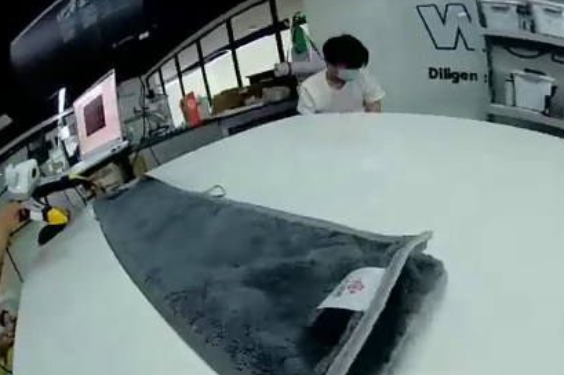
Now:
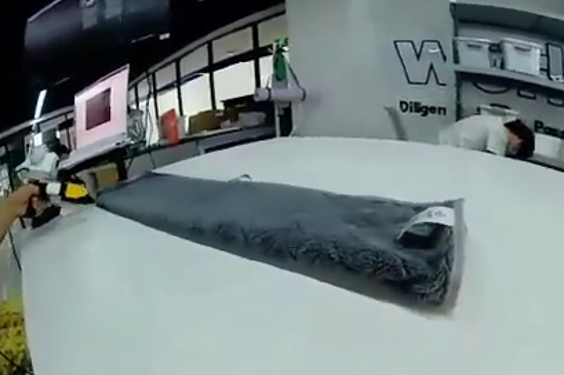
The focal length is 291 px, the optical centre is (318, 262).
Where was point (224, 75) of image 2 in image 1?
[247, 50]
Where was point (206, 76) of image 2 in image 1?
[229, 53]
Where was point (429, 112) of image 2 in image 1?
[460, 78]
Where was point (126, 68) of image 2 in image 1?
[112, 73]
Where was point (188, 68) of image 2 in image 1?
[209, 47]
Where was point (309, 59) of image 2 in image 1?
[329, 30]
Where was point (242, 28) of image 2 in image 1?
[260, 2]
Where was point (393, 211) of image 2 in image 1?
[344, 255]
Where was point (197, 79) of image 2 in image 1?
[221, 57]
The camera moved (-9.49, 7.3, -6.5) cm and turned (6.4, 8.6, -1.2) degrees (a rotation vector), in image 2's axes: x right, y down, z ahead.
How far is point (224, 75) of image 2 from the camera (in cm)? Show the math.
Match in image 1: (247, 50)
Lens distortion: too large to triangulate
Depth ≈ 362.9 cm
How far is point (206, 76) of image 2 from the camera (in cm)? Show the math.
Match in image 1: (229, 53)
Lens distortion: too large to triangulate
Depth ≈ 380.1 cm
